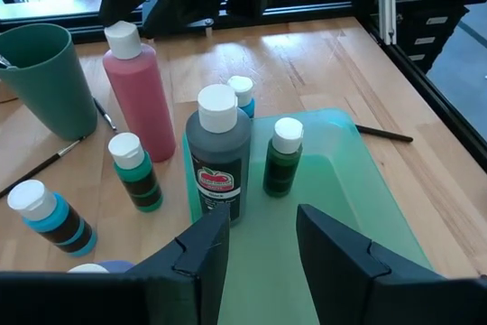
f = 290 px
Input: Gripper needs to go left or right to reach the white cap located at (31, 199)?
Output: Left, I think.
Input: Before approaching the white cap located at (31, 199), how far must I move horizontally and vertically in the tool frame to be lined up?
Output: Move the gripper 167 mm left and 45 mm down.
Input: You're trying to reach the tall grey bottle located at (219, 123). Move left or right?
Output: The answer is left.
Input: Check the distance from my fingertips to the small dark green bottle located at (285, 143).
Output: Looks like 164 mm.
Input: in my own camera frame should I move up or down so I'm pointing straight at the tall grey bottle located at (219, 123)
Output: Should be up.
